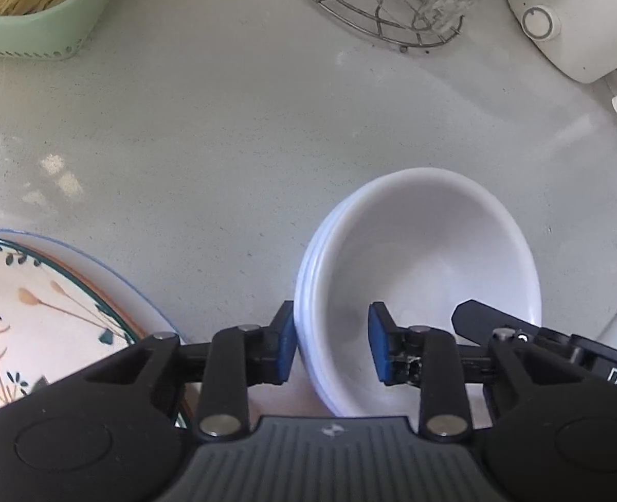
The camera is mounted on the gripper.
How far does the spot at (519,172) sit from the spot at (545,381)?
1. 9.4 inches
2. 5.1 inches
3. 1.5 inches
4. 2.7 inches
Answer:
1. 9.4 inches
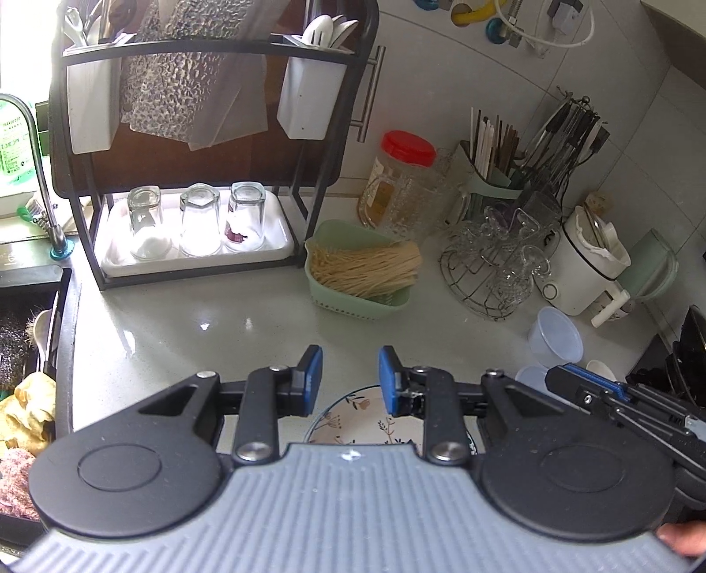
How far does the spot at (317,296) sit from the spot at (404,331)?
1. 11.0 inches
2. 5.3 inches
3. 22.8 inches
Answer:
2. 5.3 inches
